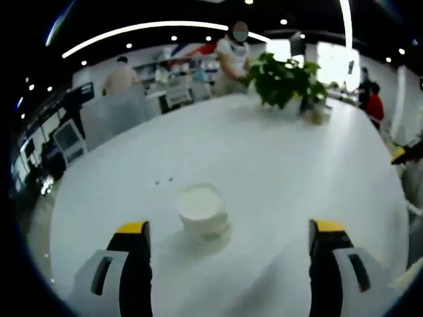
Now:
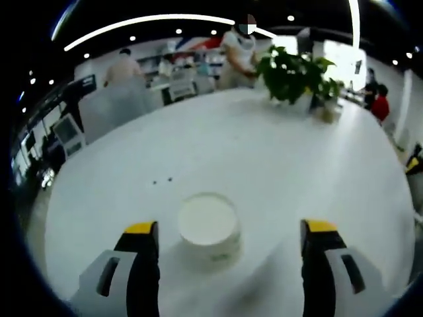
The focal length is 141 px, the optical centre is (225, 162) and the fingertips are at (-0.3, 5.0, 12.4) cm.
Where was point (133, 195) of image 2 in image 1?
[135, 195]
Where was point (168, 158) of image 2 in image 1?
[168, 163]
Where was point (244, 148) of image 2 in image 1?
[237, 151]
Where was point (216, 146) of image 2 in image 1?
[212, 151]
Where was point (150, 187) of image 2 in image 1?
[150, 188]
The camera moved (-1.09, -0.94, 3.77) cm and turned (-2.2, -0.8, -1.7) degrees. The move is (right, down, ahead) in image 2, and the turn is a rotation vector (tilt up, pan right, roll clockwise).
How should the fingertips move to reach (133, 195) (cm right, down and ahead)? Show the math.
Match in image 1: (135, 195)
Lens distortion: too large to triangulate
Estimated depth ≈ 23.1 cm
Right of the camera ≈ -18.4 cm
Down from the camera ≈ 6.6 cm
Offset = (right, down, depth) − fingertips = (-18.4, 6.6, 23.1) − (-0.3, 5.0, 12.4) = (-18.1, 1.6, 10.7) cm
Between the fingers? no
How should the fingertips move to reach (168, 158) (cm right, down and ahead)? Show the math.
Match in image 1: (168, 163)
Lens distortion: small
Without the rotation = (168, 163) rotated by (2.2, 0.8, 1.7) degrees = (170, 156)
Disparity in x = 170 − 168 = 2 px, too small to triangulate
Estimated depth ≈ 31.9 cm
Right of the camera ≈ -13.6 cm
Down from the camera ≈ -0.8 cm
Offset = (right, down, depth) − fingertips = (-13.6, -0.8, 31.9) − (-0.3, 5.0, 12.4) = (-13.3, -5.8, 19.5) cm
Between the fingers? no
